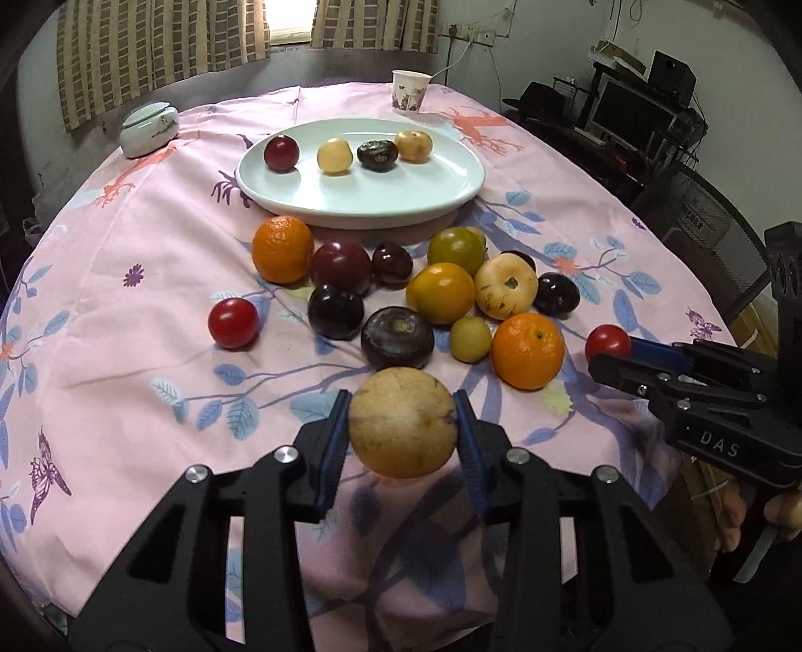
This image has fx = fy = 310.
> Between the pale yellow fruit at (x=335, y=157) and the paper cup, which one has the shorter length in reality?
the pale yellow fruit
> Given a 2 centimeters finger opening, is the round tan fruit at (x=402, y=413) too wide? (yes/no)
yes
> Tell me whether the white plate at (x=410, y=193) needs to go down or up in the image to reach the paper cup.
up
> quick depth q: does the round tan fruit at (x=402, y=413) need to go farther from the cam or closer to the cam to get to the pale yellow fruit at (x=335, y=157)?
farther
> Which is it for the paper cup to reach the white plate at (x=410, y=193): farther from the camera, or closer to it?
closer
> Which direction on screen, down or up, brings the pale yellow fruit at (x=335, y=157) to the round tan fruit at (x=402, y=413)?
down
